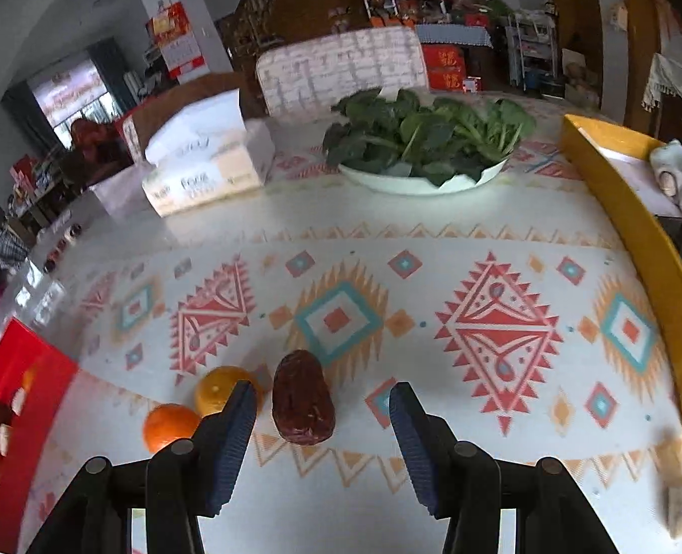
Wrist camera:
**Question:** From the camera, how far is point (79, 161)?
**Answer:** About 228.7 centimeters.

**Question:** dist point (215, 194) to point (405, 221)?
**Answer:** About 20.2 centimeters.

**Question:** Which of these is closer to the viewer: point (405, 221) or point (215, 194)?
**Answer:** Point (405, 221).

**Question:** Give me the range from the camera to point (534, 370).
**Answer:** About 12.6 centimeters.

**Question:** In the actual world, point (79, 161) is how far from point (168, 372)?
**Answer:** About 370.7 centimeters.

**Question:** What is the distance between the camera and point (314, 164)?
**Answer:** About 31.2 centimeters.

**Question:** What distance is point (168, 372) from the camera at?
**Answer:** About 17.1 centimeters.

